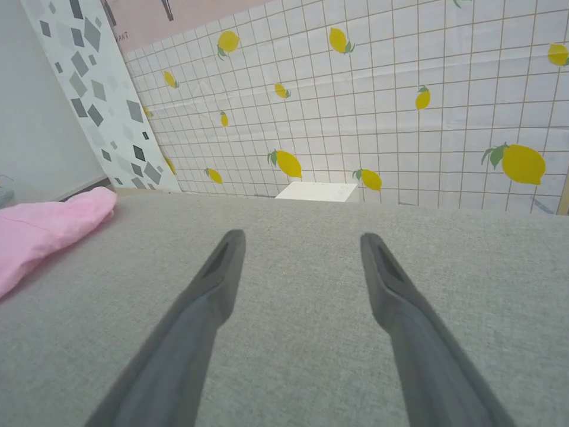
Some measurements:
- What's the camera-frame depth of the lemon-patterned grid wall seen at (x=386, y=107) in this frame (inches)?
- around 27.1 in
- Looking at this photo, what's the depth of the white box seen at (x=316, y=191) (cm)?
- around 85.3 cm
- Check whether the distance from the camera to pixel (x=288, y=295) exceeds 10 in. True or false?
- false
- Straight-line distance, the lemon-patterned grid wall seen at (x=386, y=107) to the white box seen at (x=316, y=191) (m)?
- around 0.293 m
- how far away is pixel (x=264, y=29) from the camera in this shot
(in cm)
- around 73.9 cm
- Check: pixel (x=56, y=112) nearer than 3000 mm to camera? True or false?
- true
